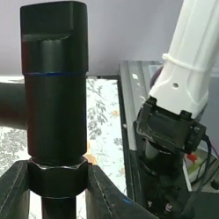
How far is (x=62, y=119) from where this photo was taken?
12.5 cm

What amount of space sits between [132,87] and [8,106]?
59.2 cm

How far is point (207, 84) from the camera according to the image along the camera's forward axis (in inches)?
17.52

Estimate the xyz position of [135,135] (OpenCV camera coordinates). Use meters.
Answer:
(0.044, 0.047, 0.613)

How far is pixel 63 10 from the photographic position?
12.1cm

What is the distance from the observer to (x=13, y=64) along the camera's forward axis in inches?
29.91

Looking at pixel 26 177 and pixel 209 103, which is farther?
pixel 209 103

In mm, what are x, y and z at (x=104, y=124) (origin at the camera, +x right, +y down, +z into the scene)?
(-11, 28, 637)

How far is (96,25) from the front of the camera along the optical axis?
2.362ft

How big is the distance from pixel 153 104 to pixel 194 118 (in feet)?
0.175

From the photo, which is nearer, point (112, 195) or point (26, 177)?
point (112, 195)

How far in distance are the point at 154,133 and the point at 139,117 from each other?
29mm

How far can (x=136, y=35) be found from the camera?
0.745 m

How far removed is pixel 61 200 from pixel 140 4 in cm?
62.2

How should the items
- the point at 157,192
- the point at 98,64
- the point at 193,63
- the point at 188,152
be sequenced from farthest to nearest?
the point at 98,64
the point at 157,192
the point at 188,152
the point at 193,63

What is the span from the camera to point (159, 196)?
1.709ft

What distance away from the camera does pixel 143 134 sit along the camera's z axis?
48.8 cm
